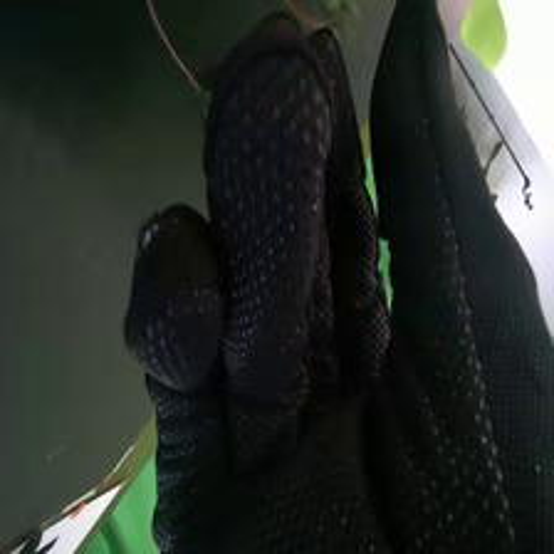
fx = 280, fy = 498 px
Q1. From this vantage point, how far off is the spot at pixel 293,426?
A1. 6.8 centimeters

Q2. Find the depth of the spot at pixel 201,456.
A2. 7.2 centimeters

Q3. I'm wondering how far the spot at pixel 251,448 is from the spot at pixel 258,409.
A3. 0.6 centimeters

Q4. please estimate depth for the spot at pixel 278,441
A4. 6.8 centimeters

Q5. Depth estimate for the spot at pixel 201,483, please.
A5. 7.2 centimeters

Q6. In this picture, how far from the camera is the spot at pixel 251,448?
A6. 6.8 centimeters

